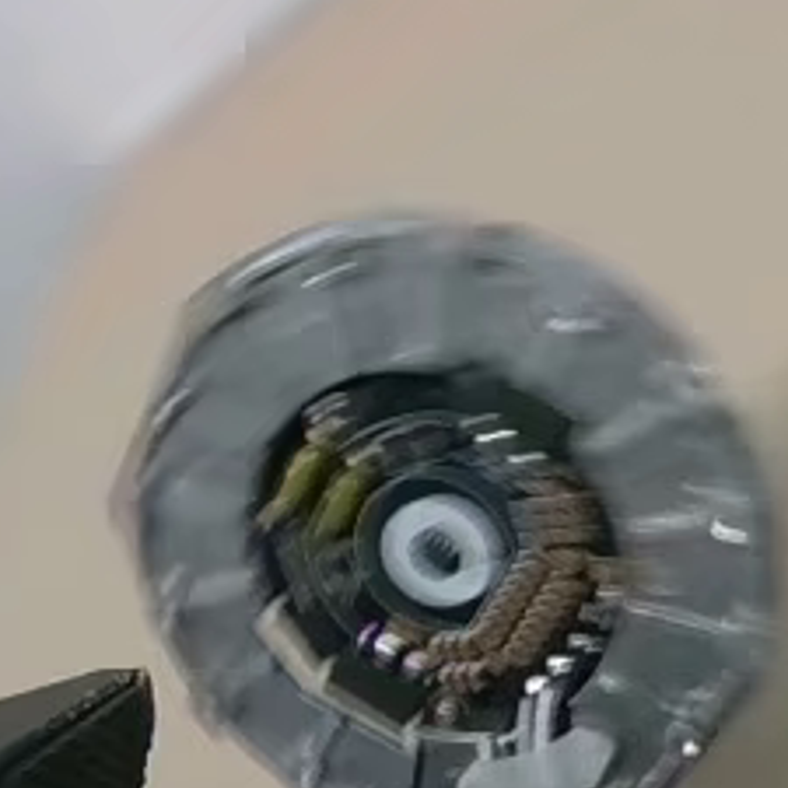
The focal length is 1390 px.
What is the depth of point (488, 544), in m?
0.179
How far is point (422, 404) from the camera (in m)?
0.174
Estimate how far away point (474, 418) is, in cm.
17.3
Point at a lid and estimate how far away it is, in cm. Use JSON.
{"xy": [450, 520], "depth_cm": 17.9}
